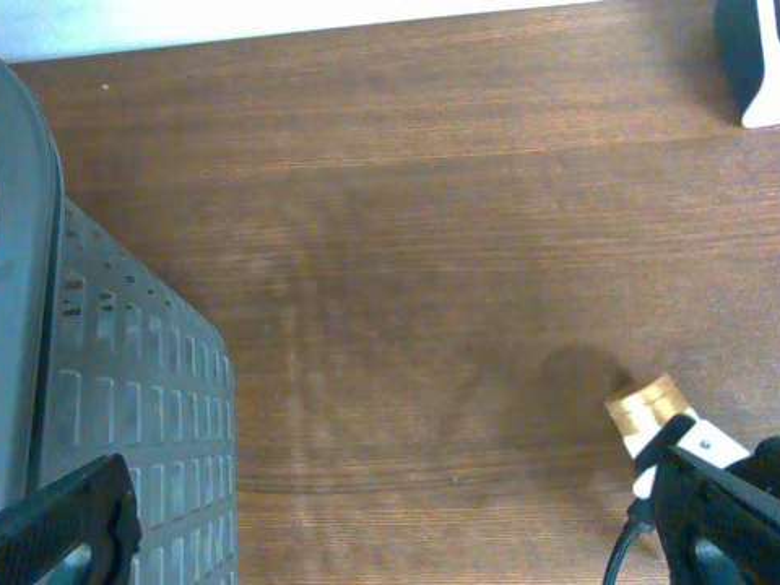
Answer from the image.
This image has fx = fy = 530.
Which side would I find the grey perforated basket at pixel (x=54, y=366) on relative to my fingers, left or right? From what I can see, left.
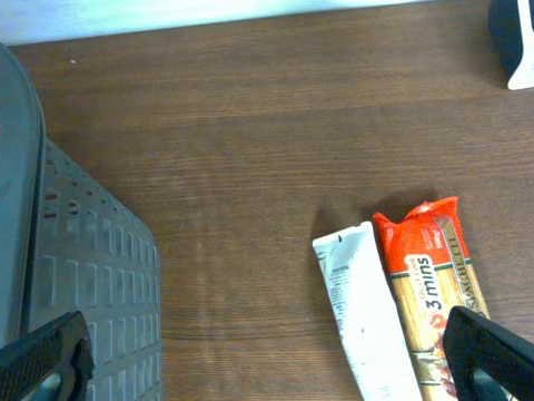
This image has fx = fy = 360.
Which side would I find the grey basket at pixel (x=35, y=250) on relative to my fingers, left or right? From what I can see, left.
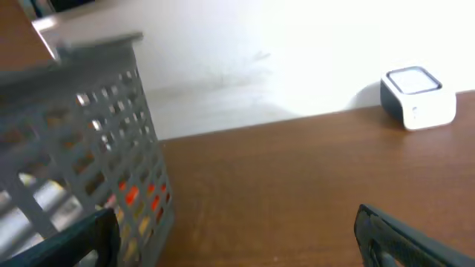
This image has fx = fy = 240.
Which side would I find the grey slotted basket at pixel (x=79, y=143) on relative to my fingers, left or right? From what I can see, left.
